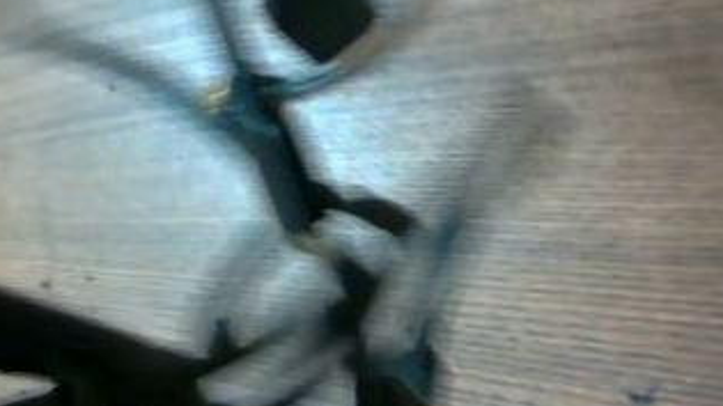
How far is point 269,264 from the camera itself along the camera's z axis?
0.951 ft

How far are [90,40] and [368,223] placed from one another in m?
0.17

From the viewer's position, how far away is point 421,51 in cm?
25.4

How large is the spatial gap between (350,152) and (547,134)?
6.9 cm

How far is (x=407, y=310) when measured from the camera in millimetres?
263

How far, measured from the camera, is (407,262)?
262 mm

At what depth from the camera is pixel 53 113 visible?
34.9 cm

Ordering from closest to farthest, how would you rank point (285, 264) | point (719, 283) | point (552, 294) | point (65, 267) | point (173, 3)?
1. point (719, 283)
2. point (552, 294)
3. point (285, 264)
4. point (173, 3)
5. point (65, 267)

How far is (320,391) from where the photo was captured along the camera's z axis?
28.2 centimetres

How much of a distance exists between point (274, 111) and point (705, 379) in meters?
0.16

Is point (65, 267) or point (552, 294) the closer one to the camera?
point (552, 294)

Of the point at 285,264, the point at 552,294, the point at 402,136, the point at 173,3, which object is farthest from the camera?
the point at 173,3

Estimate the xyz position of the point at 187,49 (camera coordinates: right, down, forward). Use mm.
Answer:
(-74, -65, 304)

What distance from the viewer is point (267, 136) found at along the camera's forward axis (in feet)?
0.94

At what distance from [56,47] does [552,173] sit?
0.798 ft

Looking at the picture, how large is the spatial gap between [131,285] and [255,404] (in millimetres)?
79

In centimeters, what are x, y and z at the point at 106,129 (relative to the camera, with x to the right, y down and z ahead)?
(-11.8, -3.4, 33.1)

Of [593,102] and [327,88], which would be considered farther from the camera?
[327,88]

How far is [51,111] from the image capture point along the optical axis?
1.144ft

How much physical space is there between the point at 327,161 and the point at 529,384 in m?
0.10

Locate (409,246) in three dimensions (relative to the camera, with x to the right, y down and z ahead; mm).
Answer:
(15, 14, 261)

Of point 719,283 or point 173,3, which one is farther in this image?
point 173,3

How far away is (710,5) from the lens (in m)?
0.21
